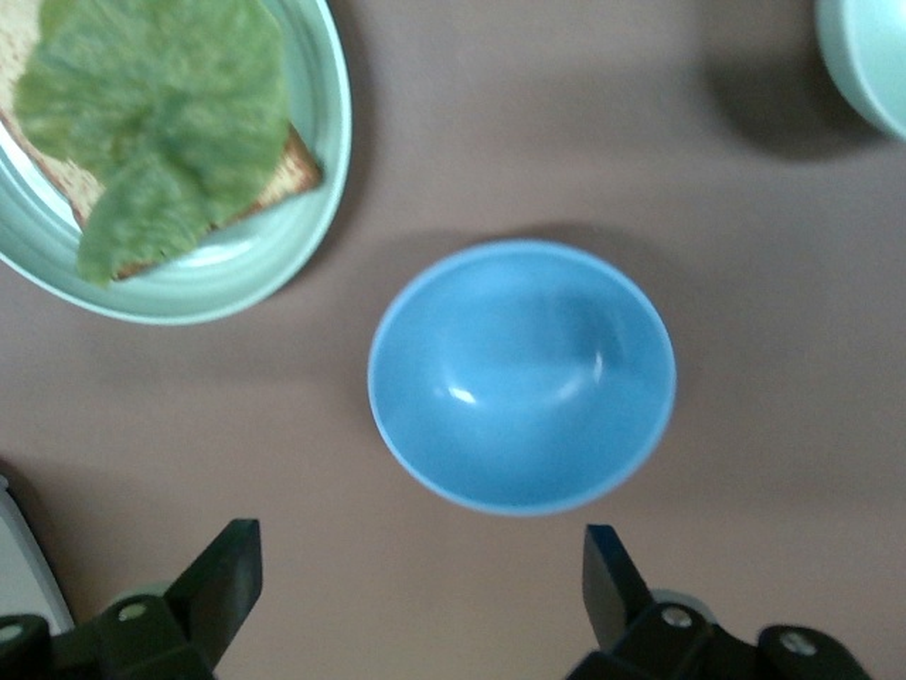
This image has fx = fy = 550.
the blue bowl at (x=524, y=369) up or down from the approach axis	Up.
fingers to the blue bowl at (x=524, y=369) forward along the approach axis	13.6 cm.
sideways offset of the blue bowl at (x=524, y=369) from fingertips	Right 4.6 cm.
